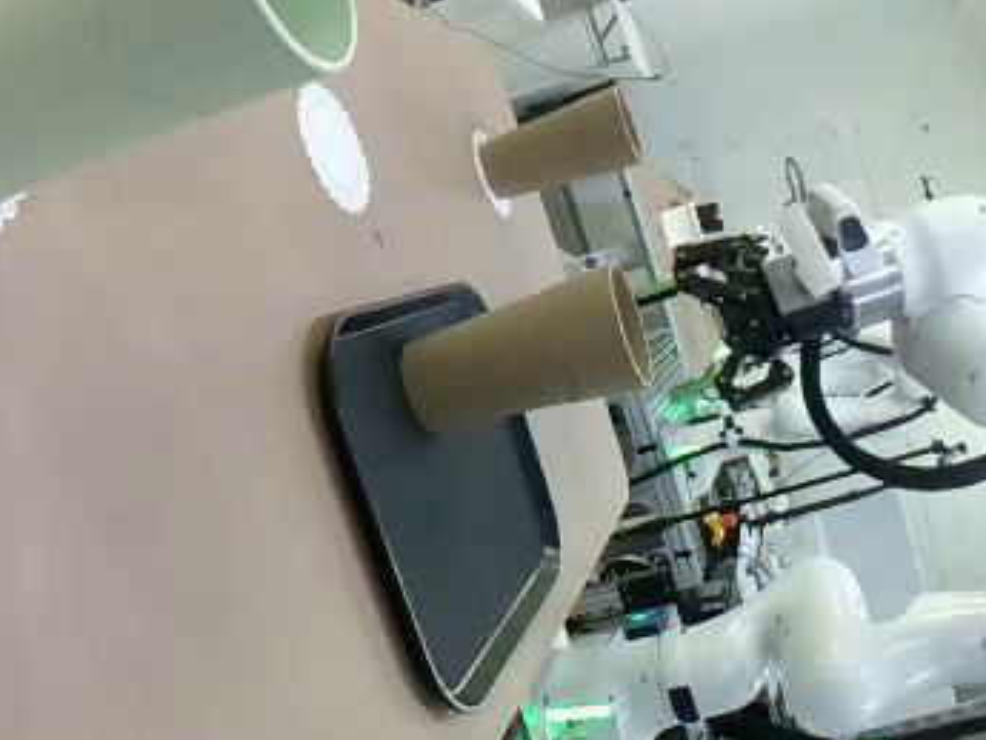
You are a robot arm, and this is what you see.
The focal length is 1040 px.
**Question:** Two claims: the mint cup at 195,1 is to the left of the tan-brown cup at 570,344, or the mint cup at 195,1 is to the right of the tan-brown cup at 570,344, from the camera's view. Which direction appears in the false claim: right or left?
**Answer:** Right.

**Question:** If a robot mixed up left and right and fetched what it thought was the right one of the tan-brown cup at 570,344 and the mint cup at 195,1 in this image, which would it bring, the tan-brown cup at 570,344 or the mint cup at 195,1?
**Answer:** The mint cup.

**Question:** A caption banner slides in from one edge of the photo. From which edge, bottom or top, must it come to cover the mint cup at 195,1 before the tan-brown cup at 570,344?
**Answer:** Top.

